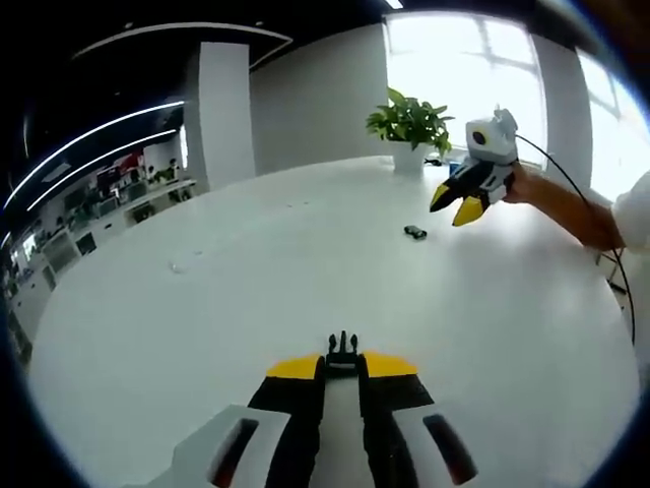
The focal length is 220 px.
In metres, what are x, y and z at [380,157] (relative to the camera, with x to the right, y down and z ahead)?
(0.324, -0.707, 1.413)

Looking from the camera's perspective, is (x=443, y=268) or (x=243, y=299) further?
(x=443, y=268)

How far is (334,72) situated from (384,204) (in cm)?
237.3

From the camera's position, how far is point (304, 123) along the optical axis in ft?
7.464

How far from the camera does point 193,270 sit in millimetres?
226

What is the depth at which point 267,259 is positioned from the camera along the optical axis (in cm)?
24.0

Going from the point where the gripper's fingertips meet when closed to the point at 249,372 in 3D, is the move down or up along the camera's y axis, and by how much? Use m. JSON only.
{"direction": "down", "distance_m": 0.025}

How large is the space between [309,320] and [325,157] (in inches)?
99.73

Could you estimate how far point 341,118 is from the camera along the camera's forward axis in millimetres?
2036

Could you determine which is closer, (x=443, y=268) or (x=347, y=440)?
(x=347, y=440)

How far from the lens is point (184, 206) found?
569 millimetres

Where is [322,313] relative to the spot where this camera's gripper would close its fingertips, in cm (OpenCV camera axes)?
(-0.7, -0.5, 4.0)

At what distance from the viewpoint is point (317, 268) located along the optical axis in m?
0.219

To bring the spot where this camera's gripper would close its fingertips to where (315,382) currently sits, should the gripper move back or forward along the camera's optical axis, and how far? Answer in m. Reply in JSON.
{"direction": "back", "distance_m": 0.047}

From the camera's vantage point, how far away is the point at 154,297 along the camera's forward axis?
0.180m

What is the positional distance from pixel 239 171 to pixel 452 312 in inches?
98.11

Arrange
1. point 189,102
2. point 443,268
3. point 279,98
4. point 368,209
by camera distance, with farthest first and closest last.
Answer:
1. point 279,98
2. point 189,102
3. point 368,209
4. point 443,268

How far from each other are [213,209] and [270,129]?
8.900 ft

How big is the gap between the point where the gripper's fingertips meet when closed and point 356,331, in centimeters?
2.8

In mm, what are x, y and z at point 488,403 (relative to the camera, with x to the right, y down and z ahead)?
(91, 88, 80)

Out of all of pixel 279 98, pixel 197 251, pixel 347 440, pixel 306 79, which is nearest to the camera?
pixel 347 440

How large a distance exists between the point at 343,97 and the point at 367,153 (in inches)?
28.11

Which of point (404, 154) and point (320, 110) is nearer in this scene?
point (404, 154)

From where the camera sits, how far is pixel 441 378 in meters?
0.104

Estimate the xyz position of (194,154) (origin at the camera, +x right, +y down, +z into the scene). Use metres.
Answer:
(-1.565, -1.128, 1.823)

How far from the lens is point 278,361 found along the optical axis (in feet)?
0.411

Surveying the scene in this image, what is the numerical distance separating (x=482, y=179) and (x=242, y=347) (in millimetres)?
369
